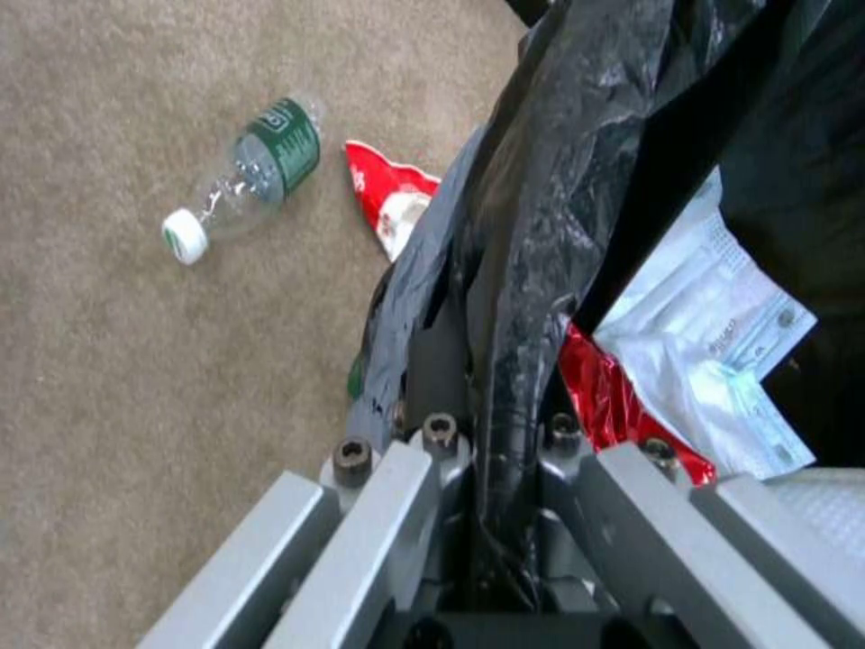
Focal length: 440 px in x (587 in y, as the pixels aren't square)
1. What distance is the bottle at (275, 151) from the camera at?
That's 393 mm.
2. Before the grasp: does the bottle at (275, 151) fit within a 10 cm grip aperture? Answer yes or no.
Yes.
